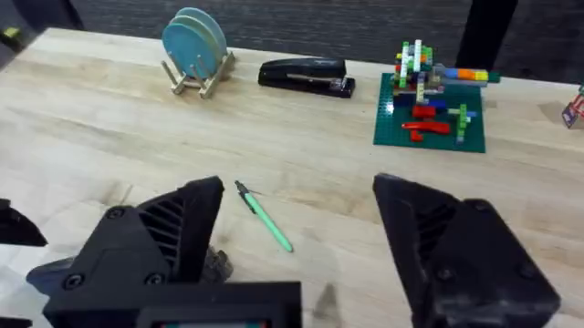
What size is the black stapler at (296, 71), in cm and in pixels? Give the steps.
Actual size ≈ 17.3 cm
Opposite edges: (262, 66), (354, 80)
Size in the image = √((354 - 262)² + (80 - 66)²) = 93 px
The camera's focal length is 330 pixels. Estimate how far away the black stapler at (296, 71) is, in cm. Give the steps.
Distance from the camera = focal length × actual size / size in the image = 330 × 17.3 / 93 = 61.4 cm
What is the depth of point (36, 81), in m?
0.789
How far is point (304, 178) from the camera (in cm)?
51.2
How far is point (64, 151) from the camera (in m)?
0.639
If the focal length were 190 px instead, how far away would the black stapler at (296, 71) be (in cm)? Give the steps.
Distance from the camera = focal length × actual size / size in the image = 190 × 17.3 / 93 = 35.3 cm
